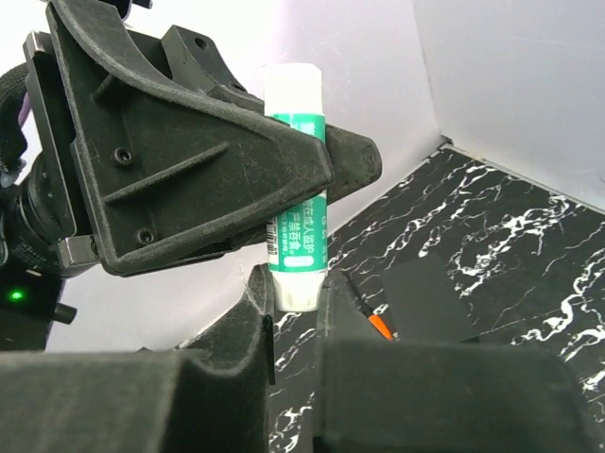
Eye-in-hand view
### depth check: the surface at (119, 275) vs the surface at (235, 360), which is farther
The surface at (119, 275).

### Tell me the distance between the camera and the surface at (572, 343).
48.9 cm.

### How far off is the surface at (518, 177) from whoever took this picture?
70.8 cm.

### Can you estimate how far the surface at (423, 348) is from the surface at (235, 360)?
4.3 cm.

